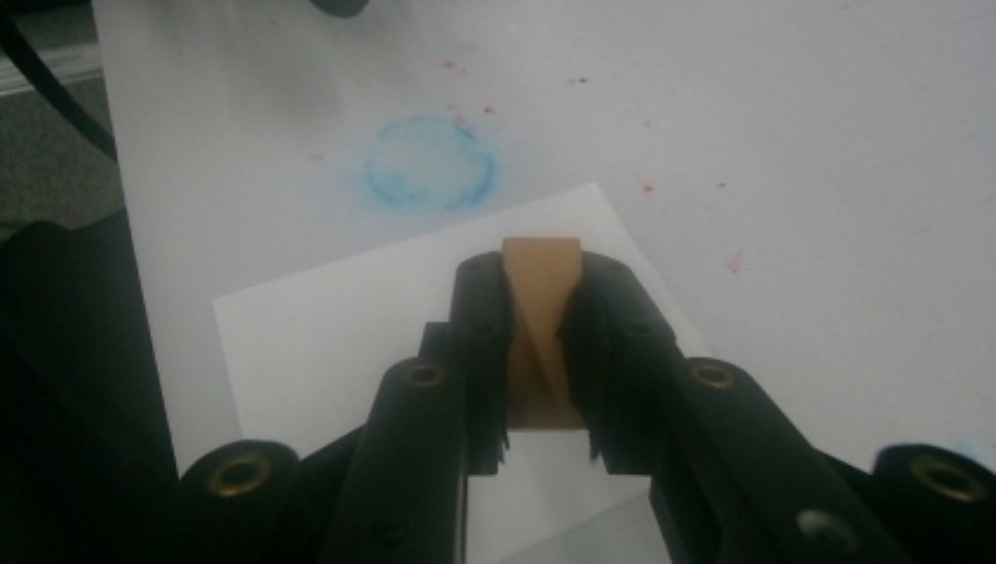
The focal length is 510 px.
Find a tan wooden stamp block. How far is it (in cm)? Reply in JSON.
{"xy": [539, 337], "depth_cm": 9.3}
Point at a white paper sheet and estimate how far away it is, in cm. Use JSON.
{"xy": [341, 341], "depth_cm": 16.4}
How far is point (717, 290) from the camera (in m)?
0.186
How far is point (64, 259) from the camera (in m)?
0.187
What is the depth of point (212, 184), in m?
0.183
